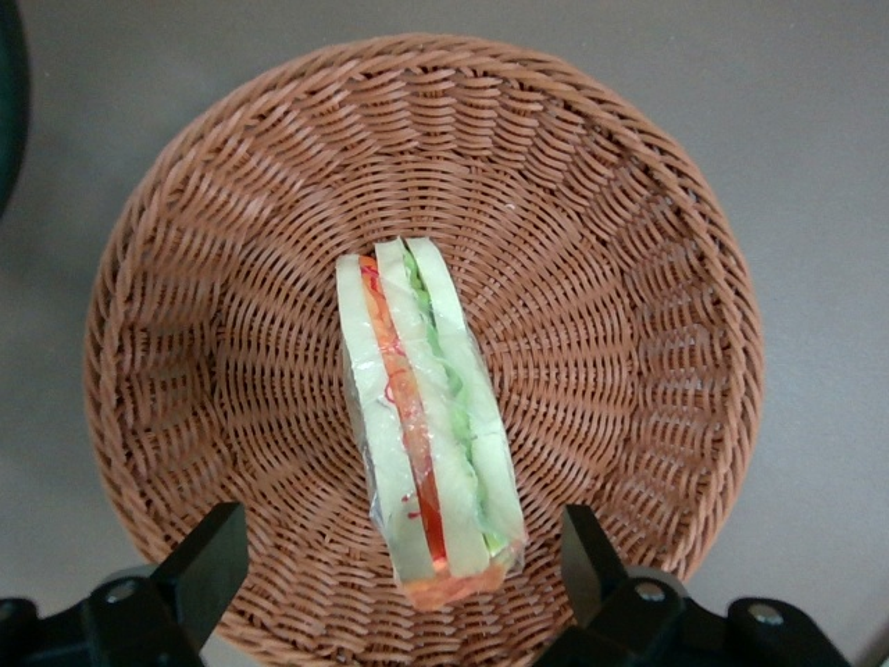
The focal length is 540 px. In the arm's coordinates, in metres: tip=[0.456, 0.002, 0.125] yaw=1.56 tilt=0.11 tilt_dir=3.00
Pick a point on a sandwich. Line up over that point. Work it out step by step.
Sandwich: pixel (428, 424)
Where the gripper would land: (410, 500)
Gap right in the picture ≈ 0.006 m
Gap up in the picture ≈ 0.021 m
Picture right, in the arm's axes = (cos(yaw), sin(yaw)) = (cos(1.56), sin(1.56)) = (0.011, 1.000)
Picture up, in the arm's axes = (-sin(yaw), cos(yaw)) = (-1.000, 0.011)
Move = gap right × picture right + gap up × picture up = 0.006 × (0.011, 1.000) + 0.021 × (-1.000, 0.011) = (-0.021, 0.006) m
Goal = tip + move = (0.456, 0.002) + (-0.021, 0.006) = (0.435, 0.008) m
Length of the move = √((-0.021)² + 0.006²) = 0.022 m
Lined up already (within 0.02 m)? 0.022 ≥ 0.02, so no
